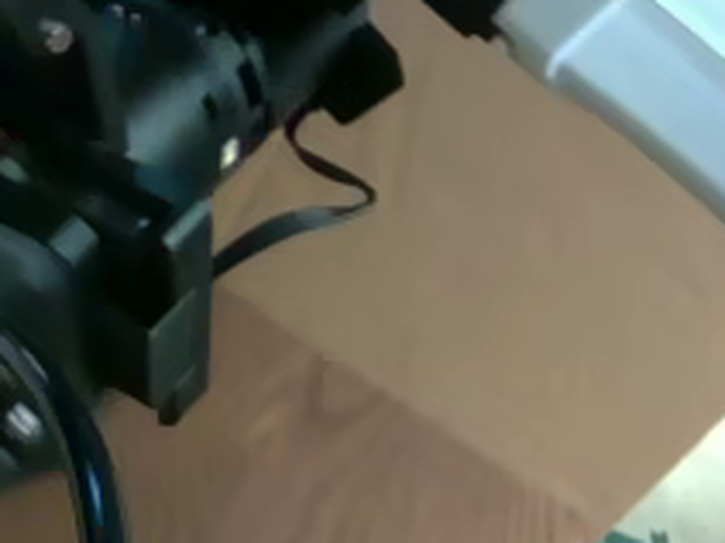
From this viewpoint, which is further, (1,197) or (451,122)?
(451,122)

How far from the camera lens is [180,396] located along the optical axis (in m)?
0.25

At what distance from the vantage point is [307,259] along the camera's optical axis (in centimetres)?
95.6

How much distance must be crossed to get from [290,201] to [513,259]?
7.19 inches

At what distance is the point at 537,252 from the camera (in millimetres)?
915

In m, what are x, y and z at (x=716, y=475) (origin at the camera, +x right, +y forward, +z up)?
(0.895, 3.163, -0.540)

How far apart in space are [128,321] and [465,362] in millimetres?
763

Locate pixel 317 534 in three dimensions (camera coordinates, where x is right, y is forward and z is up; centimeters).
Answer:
(-3.4, 80.7, -18.9)

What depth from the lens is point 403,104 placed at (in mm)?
888

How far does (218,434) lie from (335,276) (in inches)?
7.55

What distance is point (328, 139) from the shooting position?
909mm

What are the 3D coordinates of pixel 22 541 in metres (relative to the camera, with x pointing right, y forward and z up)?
(-0.208, 0.655, -0.166)

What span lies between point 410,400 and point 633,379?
17.7cm

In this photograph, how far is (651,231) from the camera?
0.89 metres

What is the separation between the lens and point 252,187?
94.3 cm

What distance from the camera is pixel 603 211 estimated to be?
894mm

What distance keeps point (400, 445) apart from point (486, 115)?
273 millimetres

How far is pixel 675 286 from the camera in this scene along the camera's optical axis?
2.976 ft

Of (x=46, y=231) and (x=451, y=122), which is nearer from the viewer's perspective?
(x=46, y=231)

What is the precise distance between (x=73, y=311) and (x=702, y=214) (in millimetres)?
739
